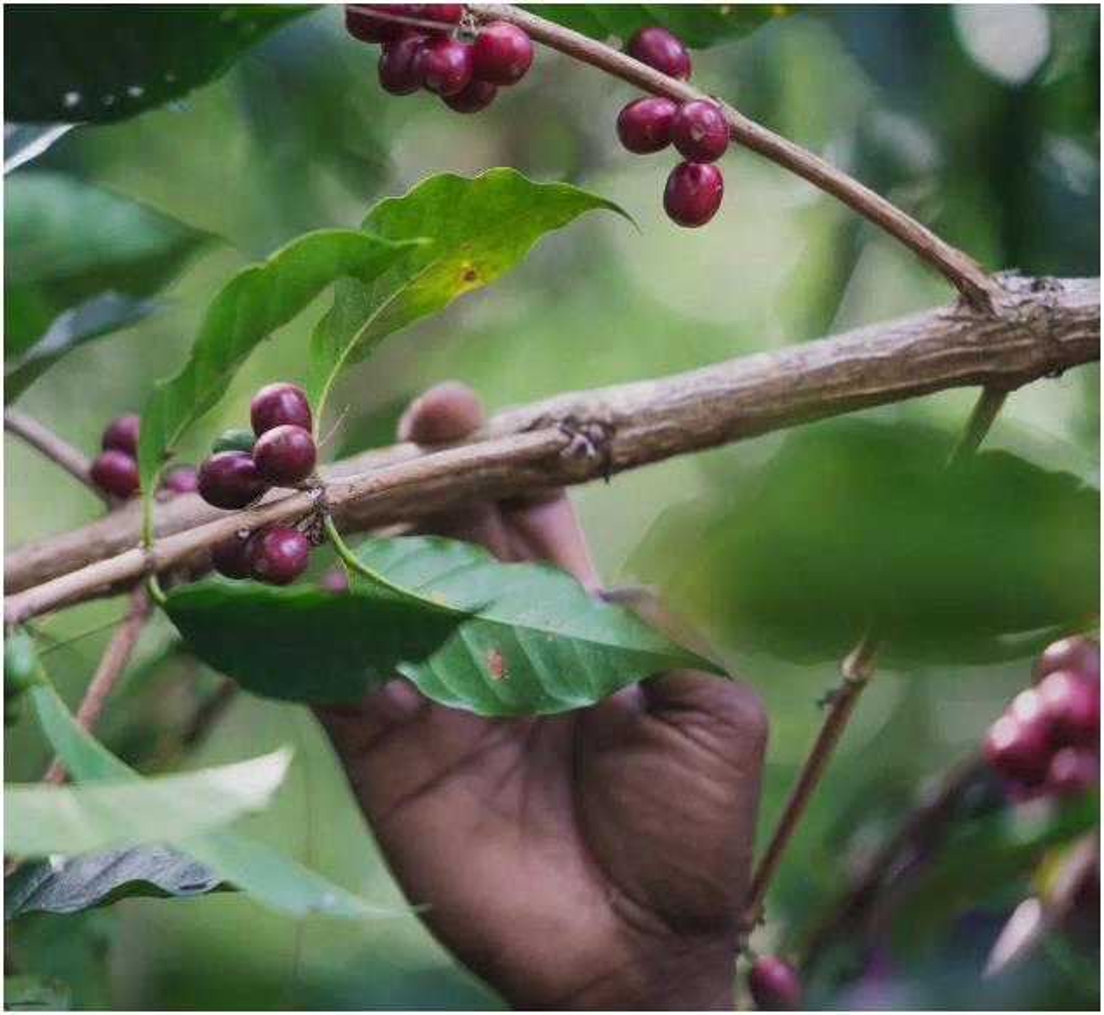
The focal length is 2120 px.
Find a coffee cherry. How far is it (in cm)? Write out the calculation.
Pixel: (1017, 749)
Endpoints: (989, 728), (1045, 770)
Apparent span = sqrt((1045 - 989)^2 + (770 - 728)^2) = 70 px
Actual span: about 1.8 cm
Depth = focal length * actual span / apparent span = 2120 * 1.8 / 70 = 54.5 cm
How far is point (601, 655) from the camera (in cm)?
45.5
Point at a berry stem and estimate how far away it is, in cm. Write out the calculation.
Pixel: (848, 692)
Endpoints: (744, 921), (995, 389)
Apparent span = sqrt((995 - 744)^2 + (921 - 389)^2) = 588 px
Actual span: about 14.4 cm
Depth = focal length * actual span / apparent span = 2120 * 14.4 / 588 = 51.9 cm
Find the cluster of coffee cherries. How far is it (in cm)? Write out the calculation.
Pixel: (255, 477)
Endpoints: (251, 577), (276, 383)
Apparent span = sqrt((276 - 251)^2 + (577 - 383)^2) = 196 px
Actual span: about 3.9 cm
Depth = focal length * actual span / apparent span = 2120 * 3.9 / 196 = 42.2 cm
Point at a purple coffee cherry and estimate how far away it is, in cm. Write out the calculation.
Pixel: (230, 479)
Endpoints: (199, 472), (265, 488)
Apparent span = sqrt((265 - 199)^2 + (488 - 472)^2) = 68 px
Actual span: about 1.4 cm
Depth = focal length * actual span / apparent span = 2120 * 1.4 / 68 = 43.6 cm
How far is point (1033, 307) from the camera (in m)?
0.52
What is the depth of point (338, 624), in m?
0.39
